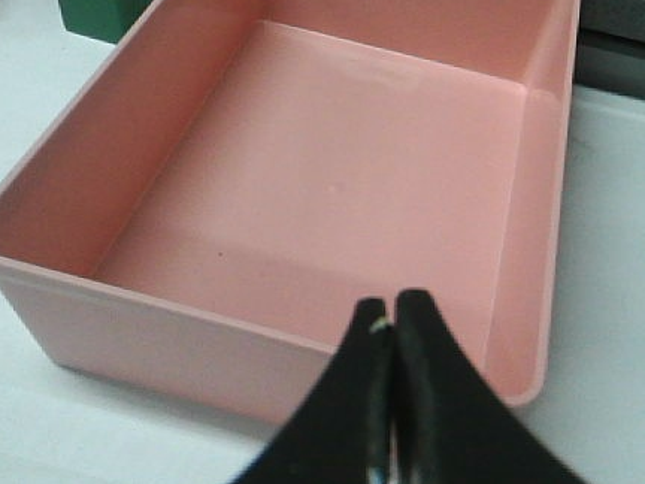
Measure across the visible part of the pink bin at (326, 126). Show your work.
Physical size ≈ 23.8 cm
Edges: (65, 111), (556, 226)
Apparent size = √((556 - 65)² + (226 - 111)²) = 504 px
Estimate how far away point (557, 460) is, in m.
0.07
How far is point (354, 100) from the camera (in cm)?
51.1
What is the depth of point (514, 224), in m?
0.43
